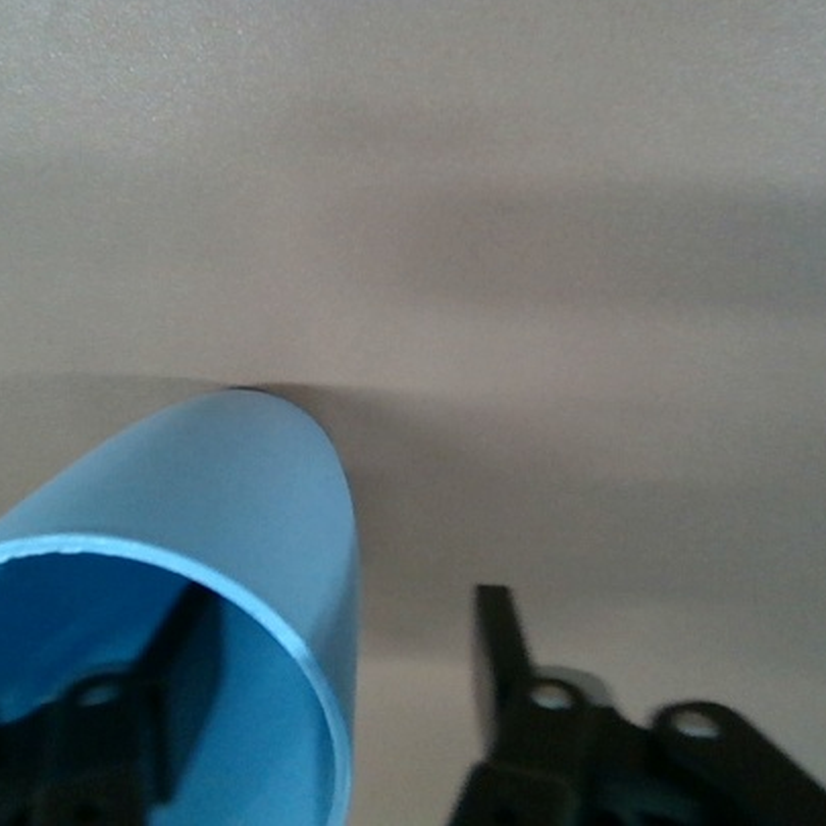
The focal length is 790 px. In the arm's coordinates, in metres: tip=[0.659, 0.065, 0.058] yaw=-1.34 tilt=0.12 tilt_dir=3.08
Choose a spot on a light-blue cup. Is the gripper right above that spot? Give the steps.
Light-blue cup: at (221, 494)
Where the gripper would land: (352, 626)
Gap right in the picture ≈ -0.019 m
Gap up in the picture ≈ 0.040 m
Picture right, in the arm's axes = (cos(yaw), sin(yaw)) = (cos(-1.34), sin(-1.34)) = (0.229, -0.973)
Picture up, in the arm's axes = (-sin(yaw), cos(yaw)) = (0.973, 0.229)
Move = gap right × picture right + gap up × picture up = -0.019 × (0.229, -0.973) + 0.040 × (0.973, 0.229) = (0.035, 0.028) m
Target = tip + move = (0.659, 0.065) + (0.035, 0.028) = (0.694, 0.093) m
Distance to move = √(0.035² + 0.028²) = 0.045 m
Lined up (within 0.02 m)? 0.045 ≥ 0.02, so no
